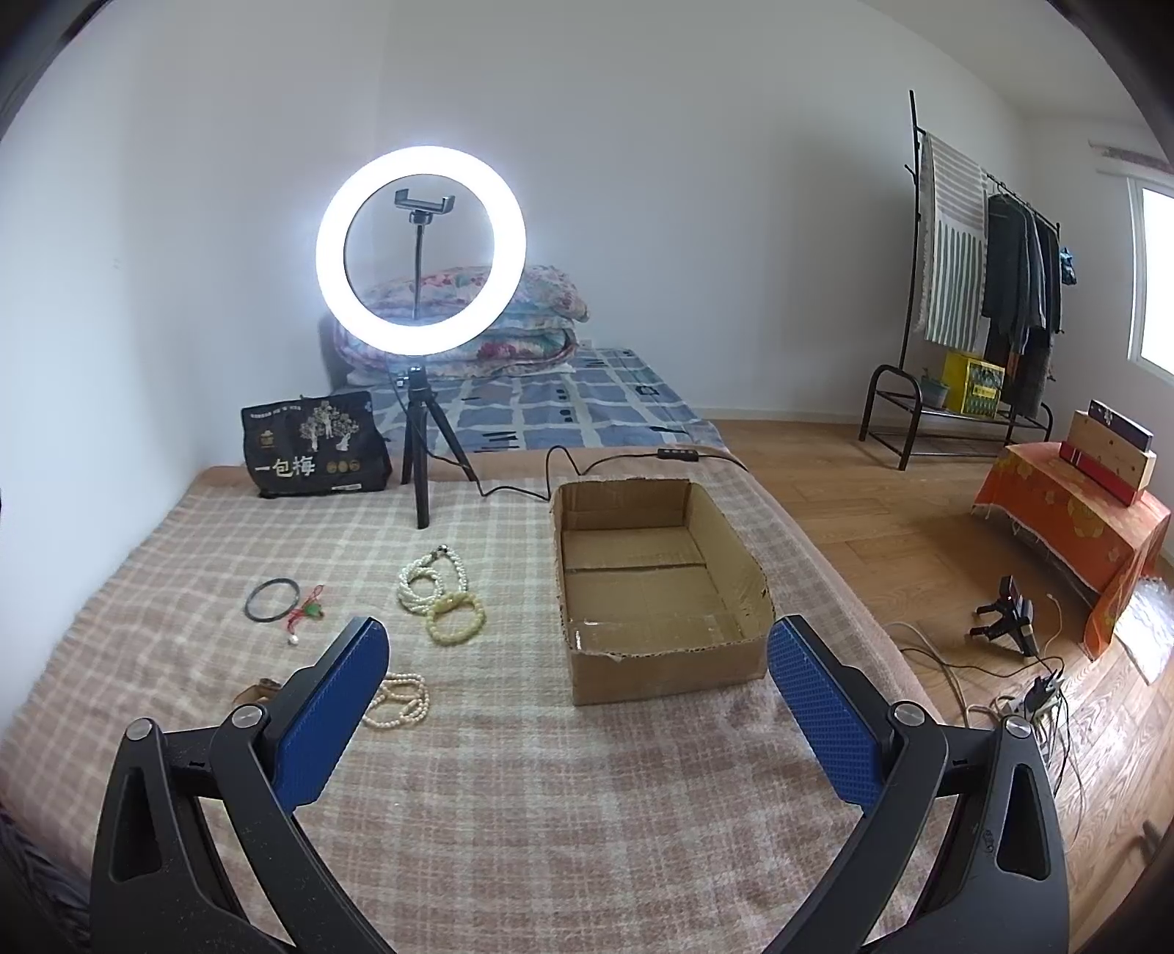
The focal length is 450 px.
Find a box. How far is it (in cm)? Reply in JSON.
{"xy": [666, 607], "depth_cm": 41.4}
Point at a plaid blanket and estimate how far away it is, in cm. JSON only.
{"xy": [523, 820], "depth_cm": 23.3}
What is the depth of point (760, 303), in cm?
169.3
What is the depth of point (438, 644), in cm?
37.5
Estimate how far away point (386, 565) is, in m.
0.471
